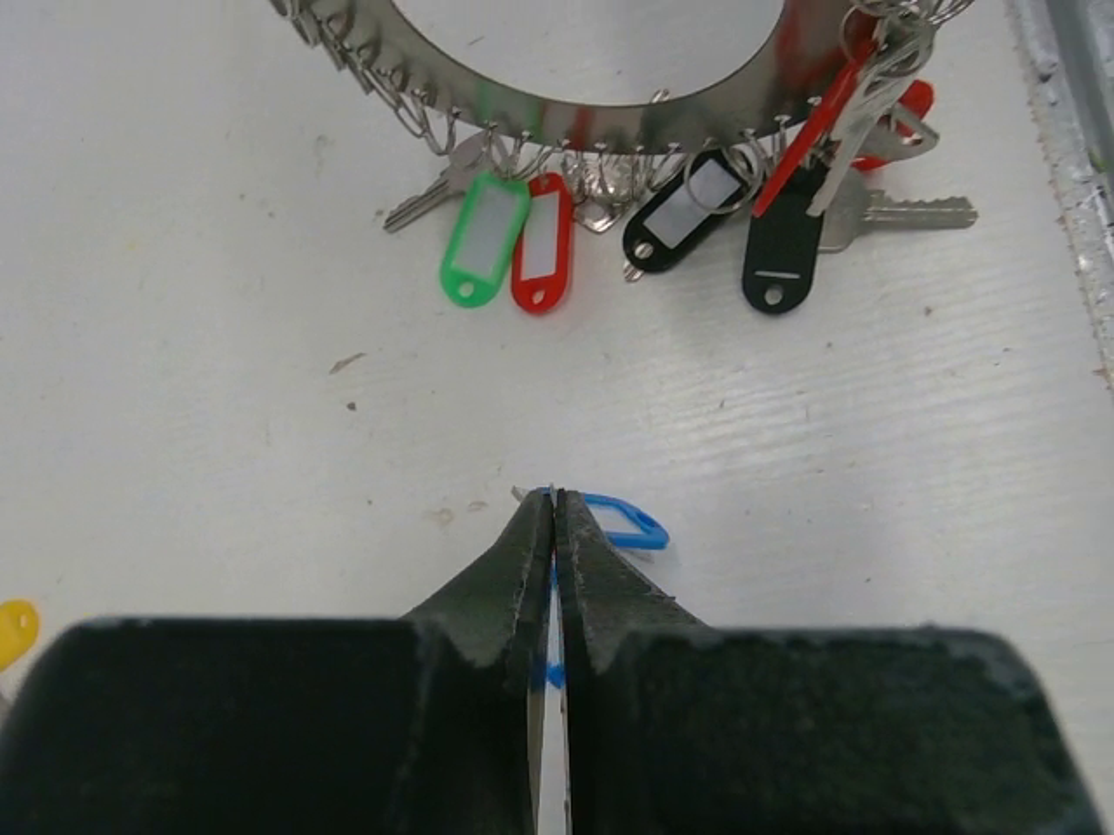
(1) To shove the yellow-tagged key @ 18,613 toward the middle of the image, which side of it do you press on, right or left?
a. left
b. right
Solution: a
(2) Which way would a fan aimed from the yellow-tagged key @ 18,613 at the red tag @ 543,253 push the air, right or left as seen by the camera?
a. right
b. left
Solution: a
(3) When handing tools across in bottom-to-top image order, which of the red tag @ 543,253 or the yellow-tagged key @ 18,613 passes over first?
a. the red tag
b. the yellow-tagged key
Solution: b
(4) If this image loads line by line from the top down, which of the yellow-tagged key @ 18,613 or the green tag @ 496,207 appears on screen first?
a. the green tag
b. the yellow-tagged key
Solution: a
